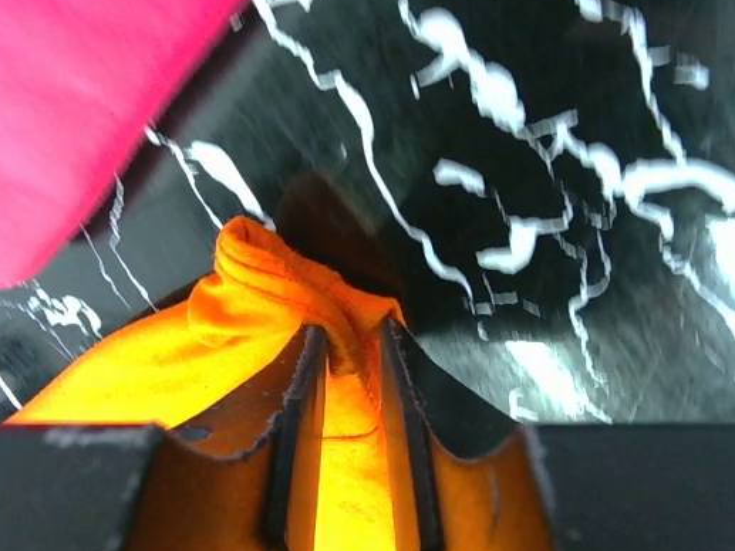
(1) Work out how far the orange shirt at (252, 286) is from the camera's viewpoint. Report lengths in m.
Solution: From where the picture was taken, the orange shirt at (252, 286) is about 0.144 m away.
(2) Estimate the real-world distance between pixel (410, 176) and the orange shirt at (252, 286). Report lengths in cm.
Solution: The real-world distance between pixel (410, 176) and the orange shirt at (252, 286) is approximately 5.0 cm.
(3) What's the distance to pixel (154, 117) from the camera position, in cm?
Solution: Pixel (154, 117) is at a depth of 13.9 cm.
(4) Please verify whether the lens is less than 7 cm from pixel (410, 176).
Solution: No.
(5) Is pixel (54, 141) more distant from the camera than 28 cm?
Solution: No.
